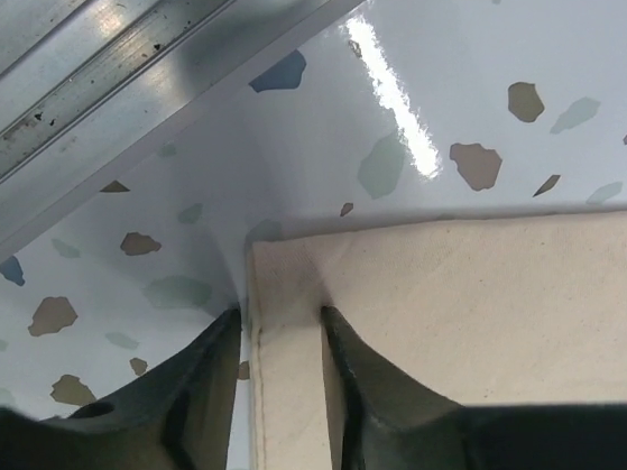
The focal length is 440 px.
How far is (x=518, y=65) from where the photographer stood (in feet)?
0.368

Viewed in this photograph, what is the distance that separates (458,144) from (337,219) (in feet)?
0.133

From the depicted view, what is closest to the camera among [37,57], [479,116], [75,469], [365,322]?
[75,469]

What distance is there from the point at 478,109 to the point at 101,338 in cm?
13.9

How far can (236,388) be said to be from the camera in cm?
11.2

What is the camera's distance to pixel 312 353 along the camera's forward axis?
167 millimetres

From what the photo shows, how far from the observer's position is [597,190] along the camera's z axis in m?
0.141

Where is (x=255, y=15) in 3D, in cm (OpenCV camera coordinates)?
(-1.3, -4.9, 9.7)

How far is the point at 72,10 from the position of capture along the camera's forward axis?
0.300 feet

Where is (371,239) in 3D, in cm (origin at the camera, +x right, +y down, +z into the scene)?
(1.8, 0.1, 13.8)

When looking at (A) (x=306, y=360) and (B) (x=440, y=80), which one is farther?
(A) (x=306, y=360)

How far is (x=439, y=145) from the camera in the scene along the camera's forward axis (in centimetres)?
12.2

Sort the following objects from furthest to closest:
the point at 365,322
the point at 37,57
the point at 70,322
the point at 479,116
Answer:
1. the point at 365,322
2. the point at 70,322
3. the point at 479,116
4. the point at 37,57

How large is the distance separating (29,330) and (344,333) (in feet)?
0.343

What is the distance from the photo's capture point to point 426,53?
0.107 m

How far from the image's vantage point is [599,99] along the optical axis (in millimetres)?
122

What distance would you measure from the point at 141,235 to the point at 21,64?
0.165 ft

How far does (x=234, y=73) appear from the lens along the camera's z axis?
0.338 feet

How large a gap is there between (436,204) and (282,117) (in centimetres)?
5.5

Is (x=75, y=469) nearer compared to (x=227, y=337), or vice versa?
(x=75, y=469)

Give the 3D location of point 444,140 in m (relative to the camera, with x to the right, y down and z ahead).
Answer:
(0.036, -0.026, 0.122)

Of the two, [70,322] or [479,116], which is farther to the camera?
[70,322]
